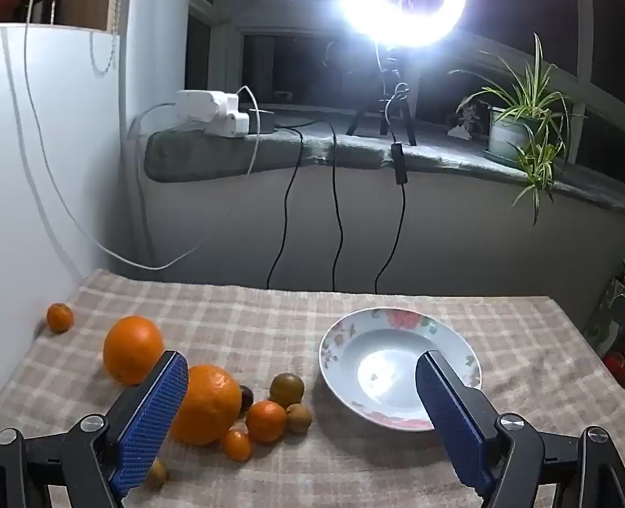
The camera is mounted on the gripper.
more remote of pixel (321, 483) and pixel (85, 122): Pixel (85, 122)
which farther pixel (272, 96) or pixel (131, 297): Pixel (272, 96)
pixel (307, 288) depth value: 63.5 cm
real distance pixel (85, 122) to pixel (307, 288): 49.1 cm
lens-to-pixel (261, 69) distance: 116.2 cm
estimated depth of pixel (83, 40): 32.6 cm
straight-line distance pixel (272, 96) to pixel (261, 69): 12.2 cm
